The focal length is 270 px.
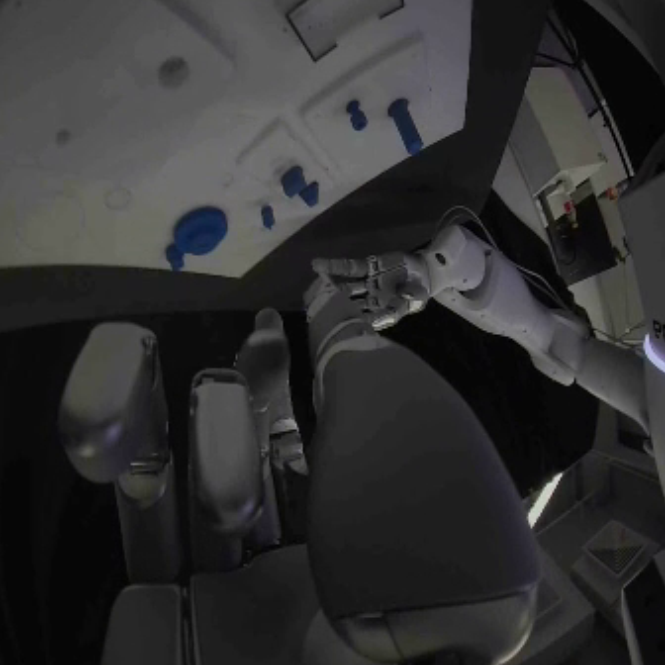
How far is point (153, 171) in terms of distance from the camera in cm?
16.8

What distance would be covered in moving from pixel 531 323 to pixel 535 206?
128.0 centimetres

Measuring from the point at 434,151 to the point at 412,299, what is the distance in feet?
0.566

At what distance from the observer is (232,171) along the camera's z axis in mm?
228

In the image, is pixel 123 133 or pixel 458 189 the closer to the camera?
pixel 123 133

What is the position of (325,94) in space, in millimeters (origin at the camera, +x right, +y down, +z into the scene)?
(-5, -158, 192)

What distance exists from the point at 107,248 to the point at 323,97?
0.233 meters

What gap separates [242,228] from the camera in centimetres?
32.0

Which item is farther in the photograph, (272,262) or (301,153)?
(272,262)

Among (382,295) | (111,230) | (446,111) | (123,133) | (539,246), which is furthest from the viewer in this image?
(539,246)

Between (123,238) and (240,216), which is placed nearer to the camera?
(123,238)

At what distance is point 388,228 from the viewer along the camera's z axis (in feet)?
1.747

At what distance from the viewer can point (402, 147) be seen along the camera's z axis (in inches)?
11.53

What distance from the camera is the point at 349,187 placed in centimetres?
34.0

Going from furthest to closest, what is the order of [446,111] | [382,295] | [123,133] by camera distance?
[382,295], [446,111], [123,133]

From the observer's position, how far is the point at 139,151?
0.144m

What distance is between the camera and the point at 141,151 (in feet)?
0.476

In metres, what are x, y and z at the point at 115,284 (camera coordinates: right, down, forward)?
(-0.265, -0.059, 0.266)

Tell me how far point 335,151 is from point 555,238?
1647 millimetres

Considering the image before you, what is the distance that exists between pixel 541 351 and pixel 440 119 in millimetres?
423

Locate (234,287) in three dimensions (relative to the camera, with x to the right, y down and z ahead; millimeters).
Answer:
(-180, -69, 475)

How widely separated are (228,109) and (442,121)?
0.754 feet

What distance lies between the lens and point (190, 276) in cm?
35.9
